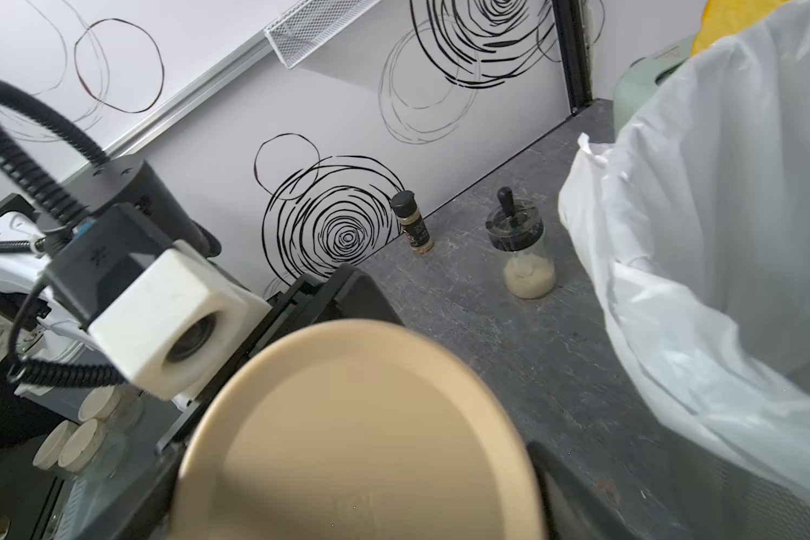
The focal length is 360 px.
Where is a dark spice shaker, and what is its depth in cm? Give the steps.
Location: (412, 221)
Edges: (398, 192), (423, 252)
Span in the image = sqrt((423 - 398)**2 + (252 - 192)**2) = 65 px
Actual span ~ 11.2 cm
Distance = focal length * actual span / span in the image = 360 * 11.2 / 65 = 62.0 cm
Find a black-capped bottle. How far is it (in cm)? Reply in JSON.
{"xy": [528, 264], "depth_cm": 45.3}
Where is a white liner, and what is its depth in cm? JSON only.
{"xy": [746, 212], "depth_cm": 20.7}
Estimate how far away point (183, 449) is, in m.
0.092
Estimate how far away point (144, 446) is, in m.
0.676
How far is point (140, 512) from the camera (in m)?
0.073
